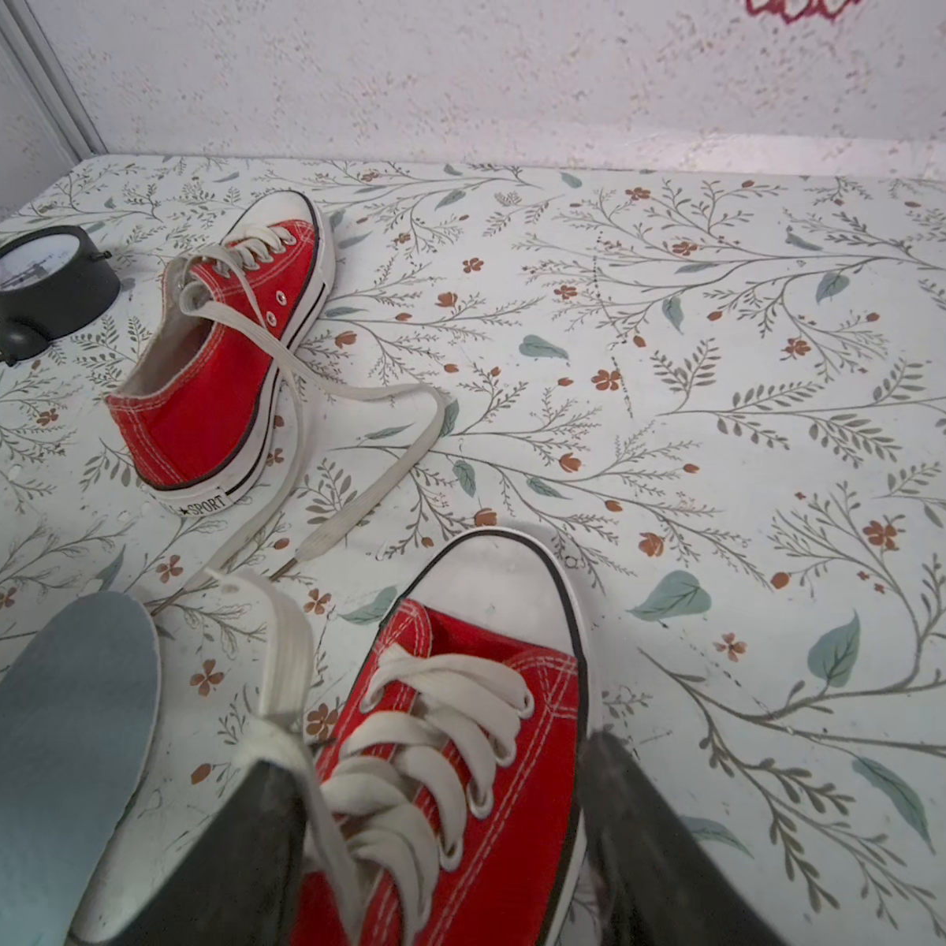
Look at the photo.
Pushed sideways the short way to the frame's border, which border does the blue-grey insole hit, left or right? left
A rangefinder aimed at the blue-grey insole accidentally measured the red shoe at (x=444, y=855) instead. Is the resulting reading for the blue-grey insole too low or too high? too low
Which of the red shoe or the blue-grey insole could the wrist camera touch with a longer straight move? the blue-grey insole
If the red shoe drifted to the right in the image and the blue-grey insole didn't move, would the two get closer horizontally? no
